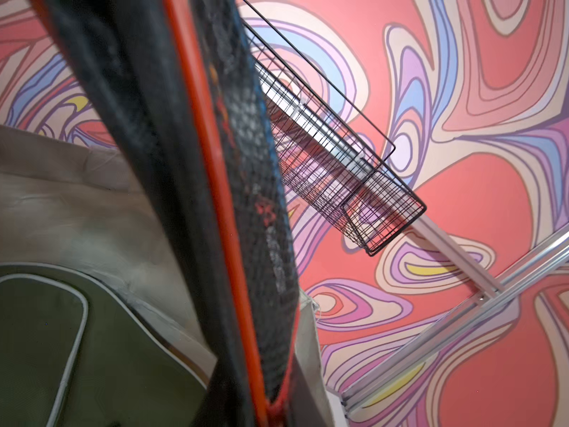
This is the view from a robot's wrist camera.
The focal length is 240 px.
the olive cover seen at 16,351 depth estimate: 16cm
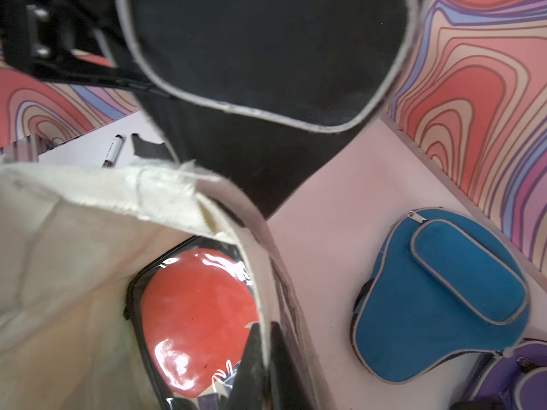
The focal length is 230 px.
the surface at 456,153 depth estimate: 45cm
